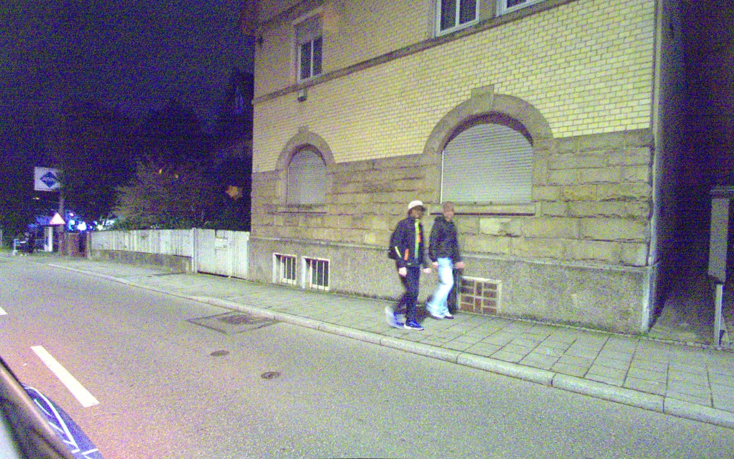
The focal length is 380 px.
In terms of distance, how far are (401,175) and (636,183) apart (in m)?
3.75

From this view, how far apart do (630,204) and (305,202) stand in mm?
6839

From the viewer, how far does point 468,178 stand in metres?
6.78

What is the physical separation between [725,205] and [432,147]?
7.87m

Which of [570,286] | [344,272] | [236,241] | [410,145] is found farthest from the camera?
[236,241]

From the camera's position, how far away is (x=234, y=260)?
38.2ft

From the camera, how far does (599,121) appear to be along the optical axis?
529 cm

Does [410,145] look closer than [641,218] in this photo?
No

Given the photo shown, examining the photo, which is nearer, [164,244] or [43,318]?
[43,318]

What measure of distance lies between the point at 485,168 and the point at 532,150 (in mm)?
798

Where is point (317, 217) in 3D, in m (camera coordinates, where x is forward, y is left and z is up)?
(9.09, 1.04, 0.26)

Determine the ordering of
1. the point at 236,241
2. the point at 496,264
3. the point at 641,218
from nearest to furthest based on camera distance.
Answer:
the point at 641,218 < the point at 496,264 < the point at 236,241

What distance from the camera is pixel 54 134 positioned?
26580 millimetres

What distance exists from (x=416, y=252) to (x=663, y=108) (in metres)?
3.80

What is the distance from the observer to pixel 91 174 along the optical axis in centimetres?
2700

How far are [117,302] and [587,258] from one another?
9.13 meters

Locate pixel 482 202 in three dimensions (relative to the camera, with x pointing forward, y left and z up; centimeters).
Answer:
(656, -209, 42)

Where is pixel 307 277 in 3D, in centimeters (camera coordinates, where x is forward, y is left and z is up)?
(951, 133, -120)

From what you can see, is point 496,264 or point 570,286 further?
point 496,264

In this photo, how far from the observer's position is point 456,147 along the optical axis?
6.93 m

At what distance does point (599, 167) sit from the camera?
526 cm

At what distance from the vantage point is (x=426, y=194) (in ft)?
23.3

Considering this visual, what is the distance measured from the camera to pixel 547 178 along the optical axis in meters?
5.75
